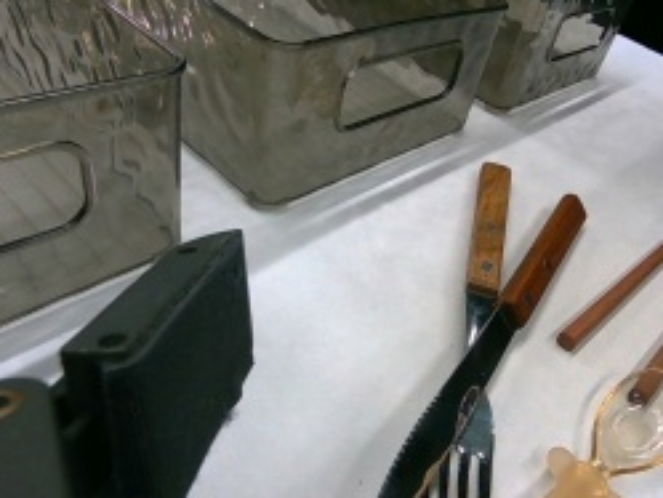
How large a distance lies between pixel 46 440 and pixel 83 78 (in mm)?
210

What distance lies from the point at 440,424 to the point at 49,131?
13.7cm

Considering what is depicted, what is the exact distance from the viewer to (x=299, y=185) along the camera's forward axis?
0.255m

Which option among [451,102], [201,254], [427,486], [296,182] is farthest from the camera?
[451,102]

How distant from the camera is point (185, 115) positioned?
0.266 metres

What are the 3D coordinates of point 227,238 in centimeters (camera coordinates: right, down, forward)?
(-1.6, -0.2, 9.7)

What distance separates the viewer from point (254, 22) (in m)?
0.391

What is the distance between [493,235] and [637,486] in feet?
0.362

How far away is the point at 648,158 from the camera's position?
34.6 centimetres

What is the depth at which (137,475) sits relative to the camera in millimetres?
72

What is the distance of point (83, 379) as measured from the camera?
0.227 feet

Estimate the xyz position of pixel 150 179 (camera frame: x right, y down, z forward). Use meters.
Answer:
(-0.058, -0.023, 0.196)

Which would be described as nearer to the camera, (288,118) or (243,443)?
(243,443)

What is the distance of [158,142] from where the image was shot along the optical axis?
7.41 inches

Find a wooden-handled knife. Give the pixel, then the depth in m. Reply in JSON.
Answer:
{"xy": [493, 328], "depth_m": 0.206}

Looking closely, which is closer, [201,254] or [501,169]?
[201,254]

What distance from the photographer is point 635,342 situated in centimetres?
22.4

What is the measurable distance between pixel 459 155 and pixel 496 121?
57 mm
